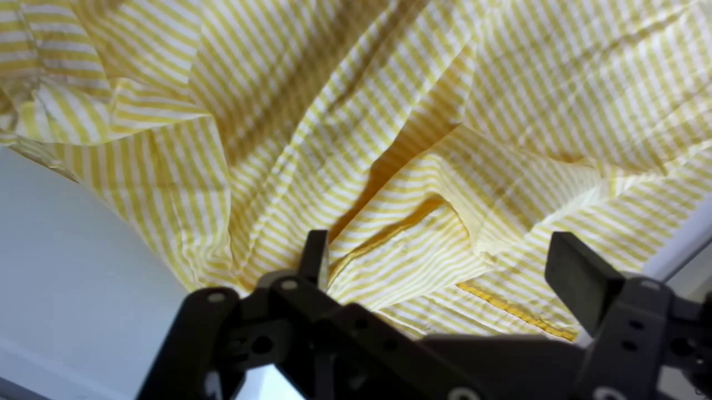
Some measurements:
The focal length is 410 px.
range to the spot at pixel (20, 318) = 33 centimeters
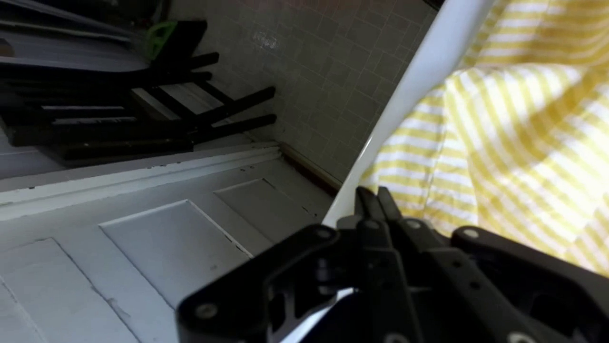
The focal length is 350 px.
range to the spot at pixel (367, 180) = 23 centimeters
